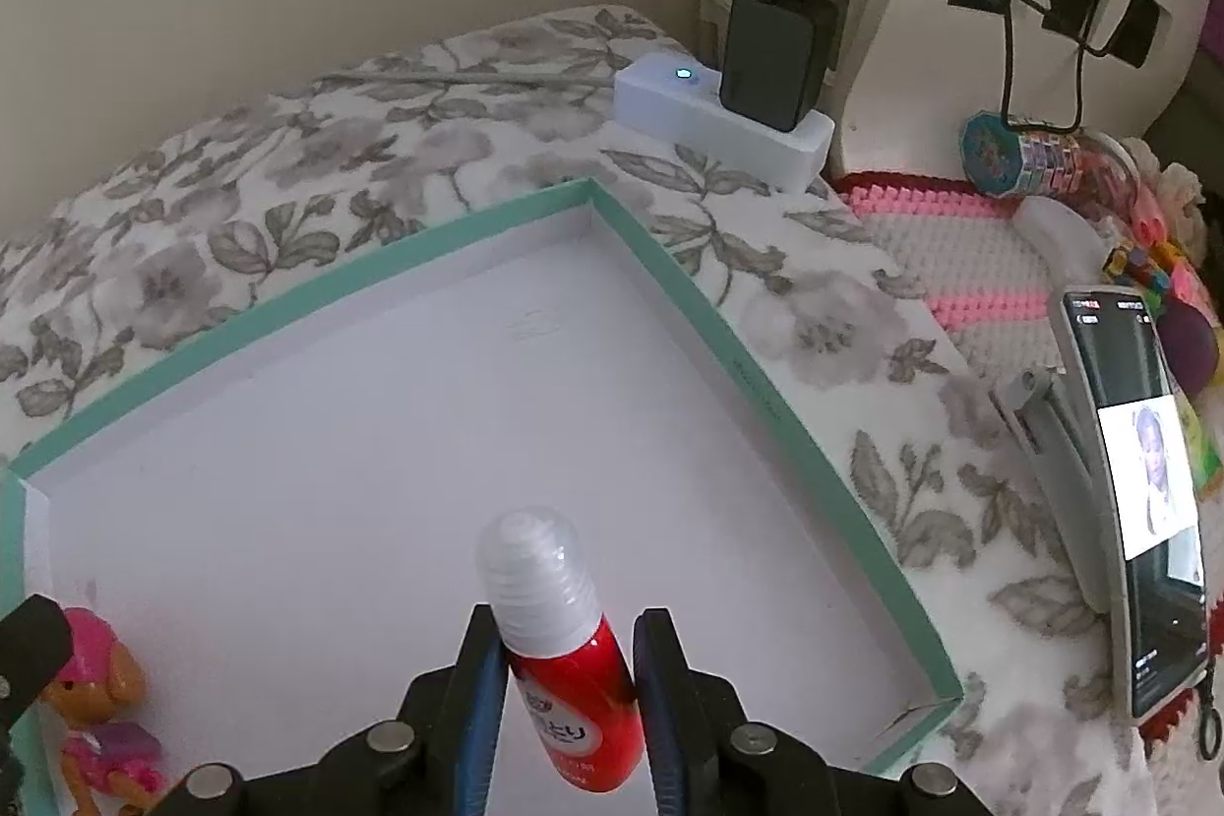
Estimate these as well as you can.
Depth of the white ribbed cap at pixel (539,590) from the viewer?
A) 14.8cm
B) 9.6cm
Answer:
B)
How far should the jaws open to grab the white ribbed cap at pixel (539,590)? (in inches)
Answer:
0.7in
